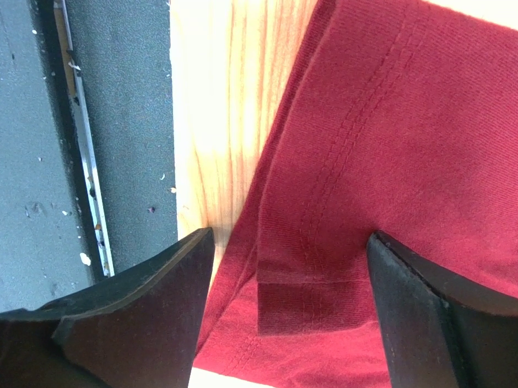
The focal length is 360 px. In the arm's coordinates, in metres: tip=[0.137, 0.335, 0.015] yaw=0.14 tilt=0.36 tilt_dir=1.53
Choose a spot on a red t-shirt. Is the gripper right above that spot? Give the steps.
Red t-shirt: at (458, 139)
Where the gripper would land: (289, 237)
Error right in the image ≈ 0.060 m
Error up in the image ≈ 0.044 m
Image right, in the arm's axes = (cos(yaw), sin(yaw)) = (cos(0.14), sin(0.14)) = (0.990, 0.140)
Image up, in the arm's axes = (-sin(yaw), cos(yaw)) = (-0.140, 0.990)
Move = error right · image right + error up · image up = 0.060 · (0.990, 0.140) + 0.044 · (-0.140, 0.990) = (0.053, 0.052) m
Goal = tip + move = (0.137, 0.335) + (0.053, 0.052) = (0.190, 0.387) m
Length of the move = √(0.053² + 0.052²) = 0.074 m
Lined up (within 0.02 m)? 0.074 ≥ 0.02, so no
